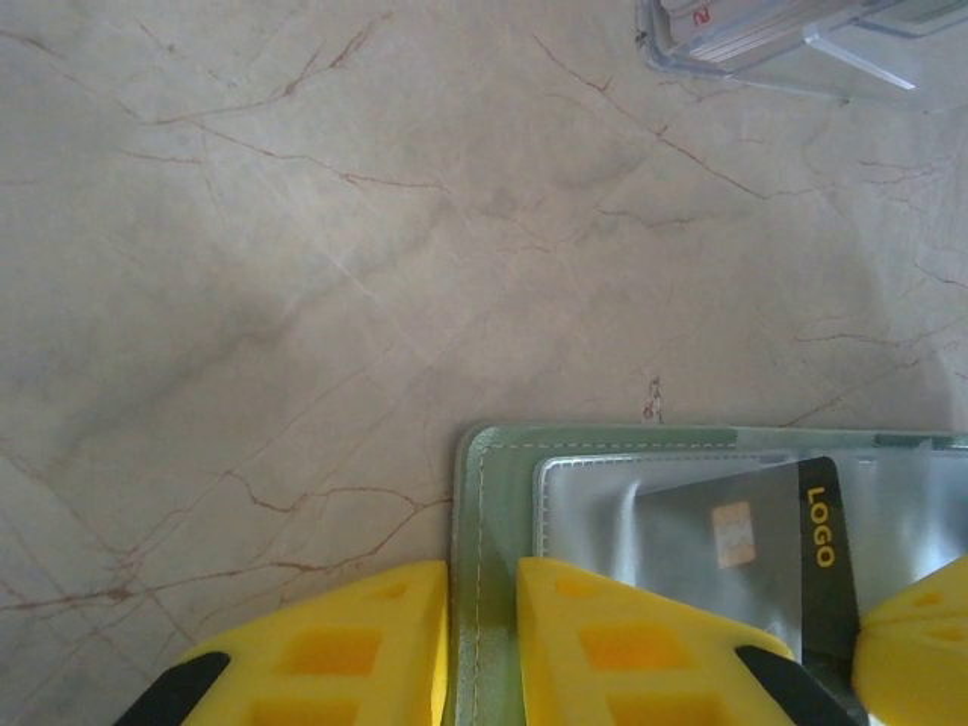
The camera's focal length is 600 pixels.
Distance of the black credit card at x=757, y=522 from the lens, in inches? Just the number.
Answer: 4.6
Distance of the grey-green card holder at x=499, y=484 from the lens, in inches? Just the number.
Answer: 3.7
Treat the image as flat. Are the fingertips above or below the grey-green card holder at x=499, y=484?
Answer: below
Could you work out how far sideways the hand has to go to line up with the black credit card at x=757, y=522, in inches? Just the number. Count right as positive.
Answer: 2.2
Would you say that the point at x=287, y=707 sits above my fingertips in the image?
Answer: no
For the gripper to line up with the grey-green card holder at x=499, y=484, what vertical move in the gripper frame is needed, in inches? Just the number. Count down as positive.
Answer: -0.5
